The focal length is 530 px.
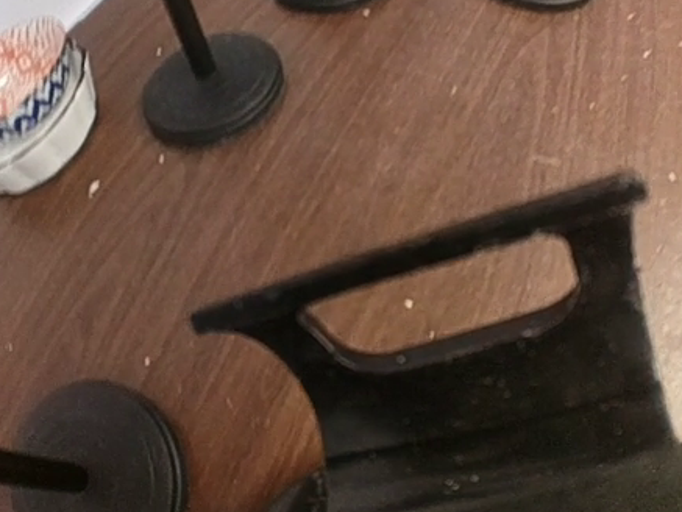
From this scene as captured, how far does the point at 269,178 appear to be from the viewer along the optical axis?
332 mm

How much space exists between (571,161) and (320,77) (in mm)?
187

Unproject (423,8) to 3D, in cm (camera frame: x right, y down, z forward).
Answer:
(6.5, -20.1, 39.2)

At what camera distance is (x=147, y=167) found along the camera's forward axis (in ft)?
1.15

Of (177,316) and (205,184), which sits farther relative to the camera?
(205,184)

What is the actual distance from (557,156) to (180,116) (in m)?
0.26

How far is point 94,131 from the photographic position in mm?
377

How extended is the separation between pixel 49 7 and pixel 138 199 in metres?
0.29

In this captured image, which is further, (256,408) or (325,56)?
(325,56)

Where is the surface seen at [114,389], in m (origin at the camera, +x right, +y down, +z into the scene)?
(-0.124, 0.073, 0.264)

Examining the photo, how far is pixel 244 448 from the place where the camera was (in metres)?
0.26

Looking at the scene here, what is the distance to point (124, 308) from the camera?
30.4 cm

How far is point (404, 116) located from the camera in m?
0.34

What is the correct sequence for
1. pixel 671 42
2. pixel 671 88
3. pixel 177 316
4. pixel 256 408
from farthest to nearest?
pixel 671 42 > pixel 671 88 > pixel 177 316 > pixel 256 408

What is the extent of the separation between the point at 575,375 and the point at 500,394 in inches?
0.51

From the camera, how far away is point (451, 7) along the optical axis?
0.39 metres

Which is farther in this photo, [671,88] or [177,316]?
[671,88]

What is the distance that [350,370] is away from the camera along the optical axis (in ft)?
0.28

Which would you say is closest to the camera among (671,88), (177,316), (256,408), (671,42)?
(256,408)

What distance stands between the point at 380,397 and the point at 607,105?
326 millimetres

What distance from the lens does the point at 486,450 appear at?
0.09m

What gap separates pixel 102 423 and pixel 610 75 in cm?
40.5

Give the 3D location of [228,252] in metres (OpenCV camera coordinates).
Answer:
(-0.068, -0.002, 0.312)
